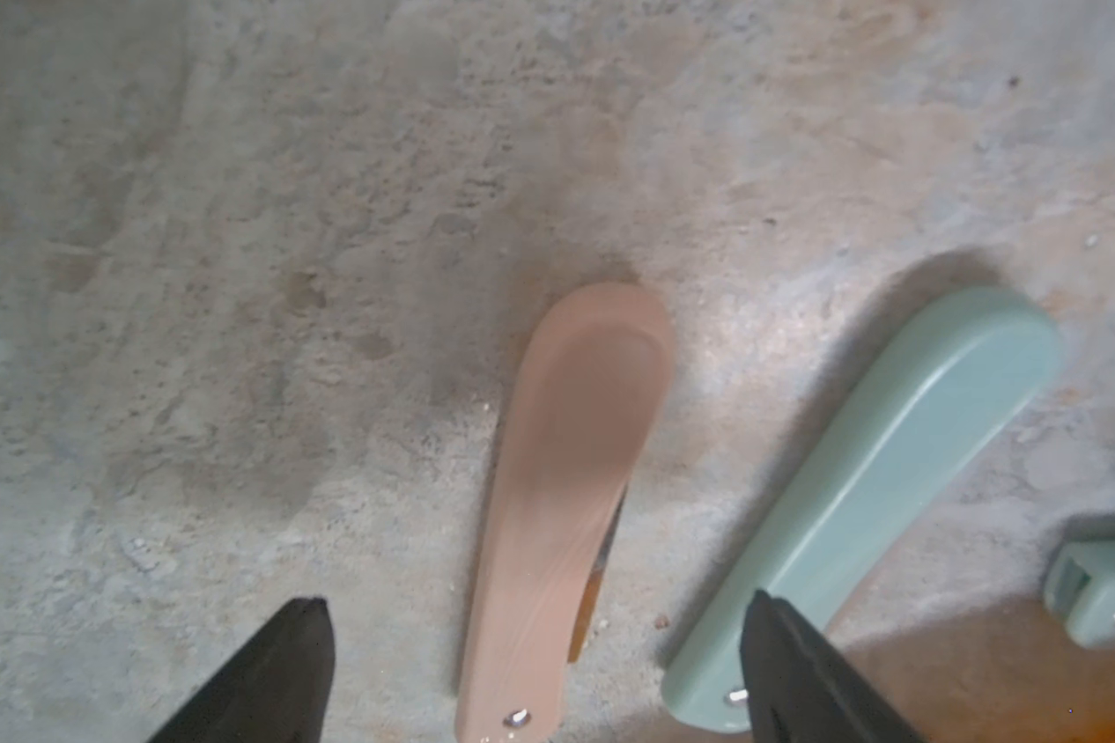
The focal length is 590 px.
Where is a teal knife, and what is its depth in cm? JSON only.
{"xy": [868, 489], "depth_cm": 10.1}
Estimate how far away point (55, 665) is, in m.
0.118
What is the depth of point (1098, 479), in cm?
10.9
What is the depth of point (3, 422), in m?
0.096
